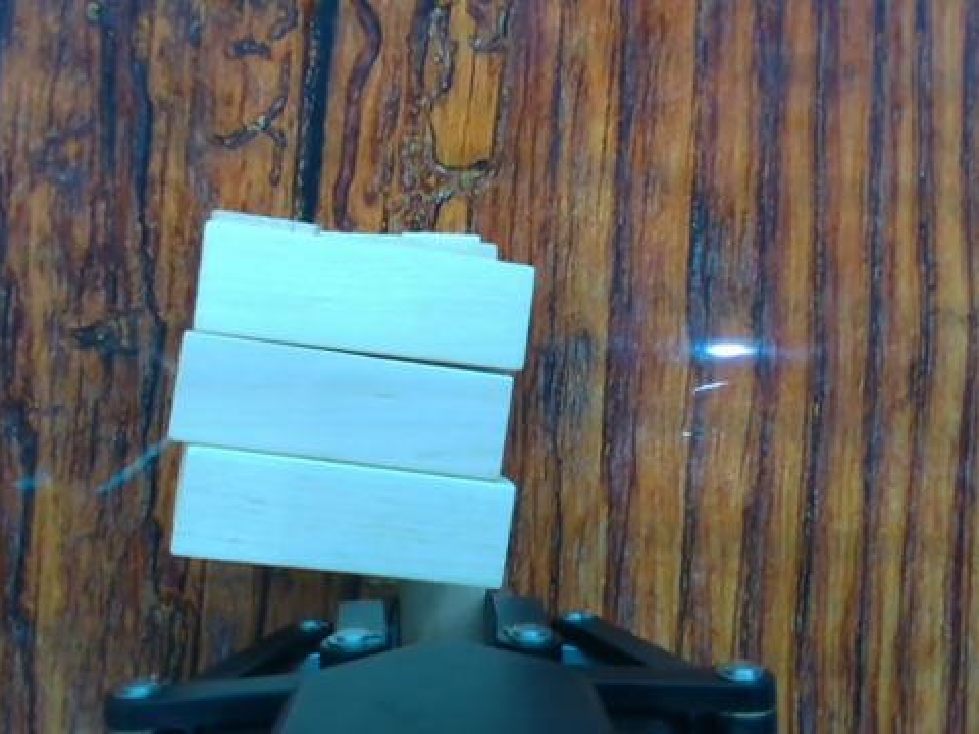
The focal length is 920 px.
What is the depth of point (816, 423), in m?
0.312
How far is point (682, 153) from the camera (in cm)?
30.6
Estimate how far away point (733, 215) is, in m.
0.308
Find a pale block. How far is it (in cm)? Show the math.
Position in the image: (276, 510)
Opposite edges: (177, 496), (509, 539)
Span in pixels = √((509 - 177)² + (539 - 496)²) = 335 px
Physical span ≈ 7.5 cm
Distance = focal length × physical span / span in pixels = 920 × 7.5 / 335 = 20.6 cm
